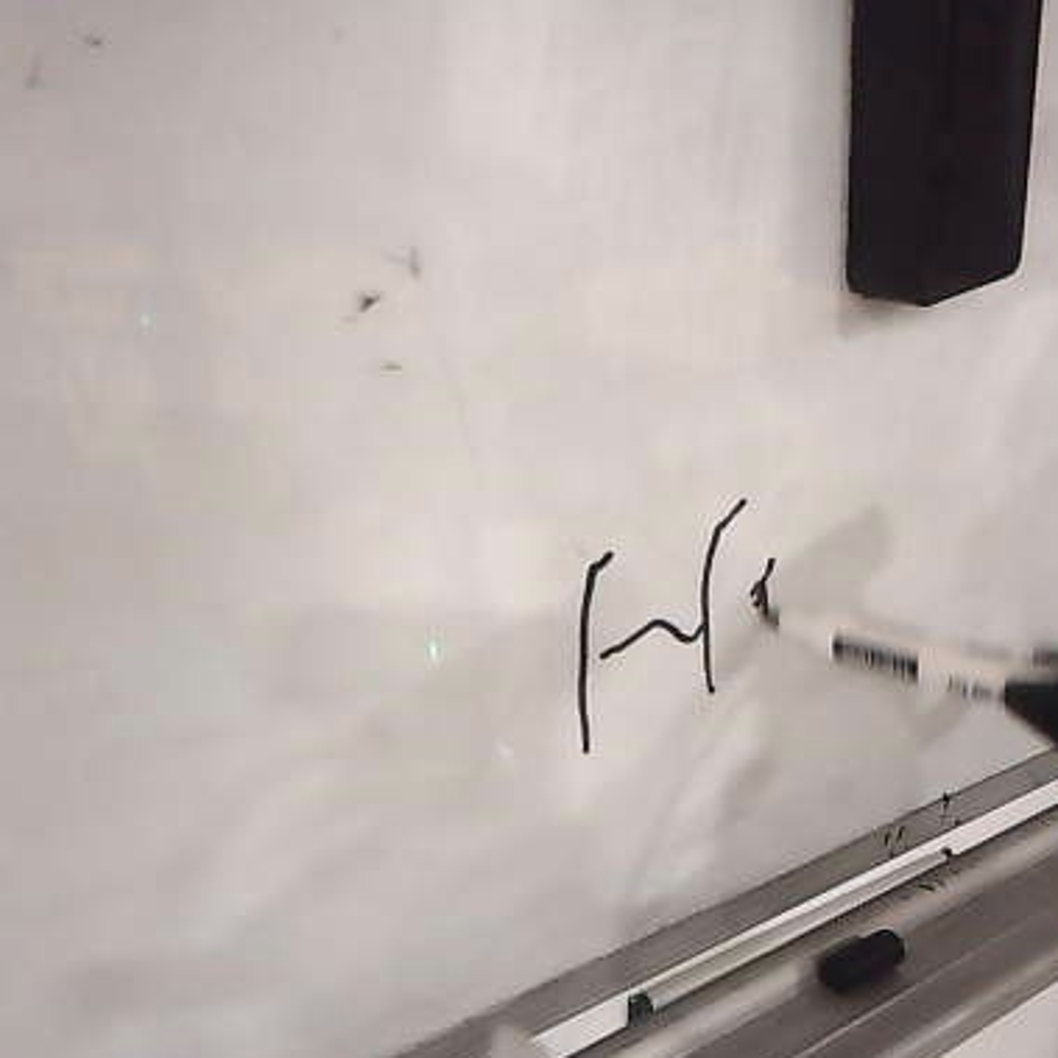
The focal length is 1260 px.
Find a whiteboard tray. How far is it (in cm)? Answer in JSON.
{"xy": [981, 939], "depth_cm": 50.5}
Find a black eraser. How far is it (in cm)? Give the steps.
Position in the image: (942, 140)
Edges: (846, 149), (1027, 154)
Apparent size = √((1027 - 846)² + (154 - 149)²) = 181 px
Physical size ≈ 5.3 cm
Distance = focal length × physical size / apparent size = 1260 × 5.3 / 181 = 36.9 cm
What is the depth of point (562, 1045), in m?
0.428
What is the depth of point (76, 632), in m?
0.276
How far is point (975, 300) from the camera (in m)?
0.422
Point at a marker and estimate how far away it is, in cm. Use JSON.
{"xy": [897, 662], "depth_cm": 38.8}
